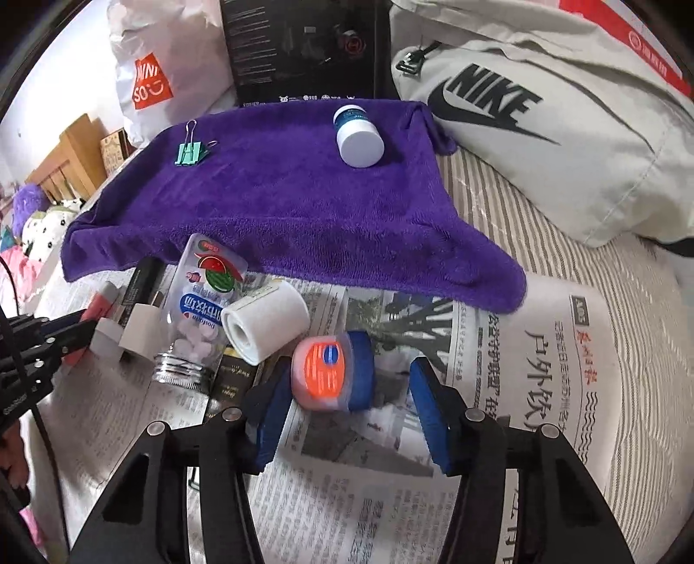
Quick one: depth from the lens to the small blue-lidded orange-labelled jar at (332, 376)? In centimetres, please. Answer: 10.4
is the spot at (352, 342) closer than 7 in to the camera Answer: yep
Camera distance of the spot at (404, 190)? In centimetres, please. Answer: 18.6
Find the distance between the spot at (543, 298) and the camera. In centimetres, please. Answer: 13.2
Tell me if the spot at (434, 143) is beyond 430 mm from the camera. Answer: nope
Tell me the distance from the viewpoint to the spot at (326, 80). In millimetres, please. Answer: 265
